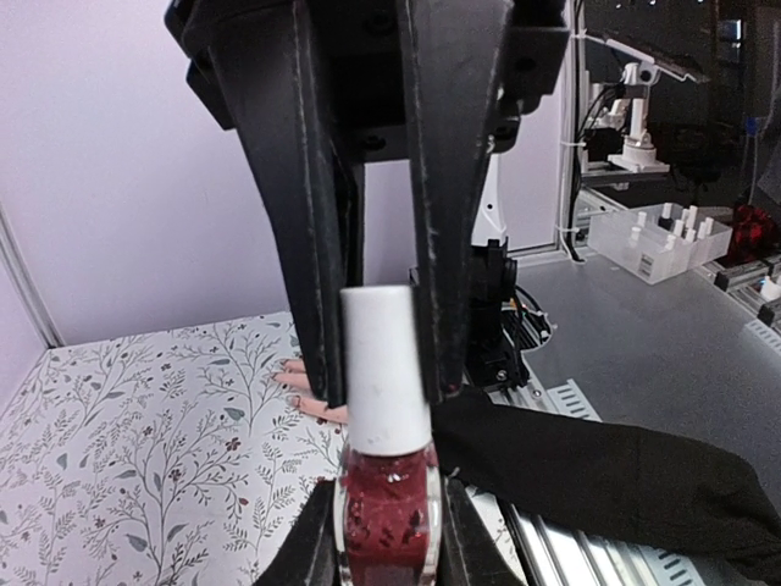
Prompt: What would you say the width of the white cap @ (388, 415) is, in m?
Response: 0.013 metres

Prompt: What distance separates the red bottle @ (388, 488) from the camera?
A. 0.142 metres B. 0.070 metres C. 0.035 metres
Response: B.

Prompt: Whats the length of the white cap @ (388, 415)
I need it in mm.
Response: 30 millimetres

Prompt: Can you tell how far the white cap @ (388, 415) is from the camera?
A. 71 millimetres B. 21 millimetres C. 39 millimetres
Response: A.

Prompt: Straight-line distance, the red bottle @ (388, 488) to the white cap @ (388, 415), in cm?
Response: 1.4 centimetres

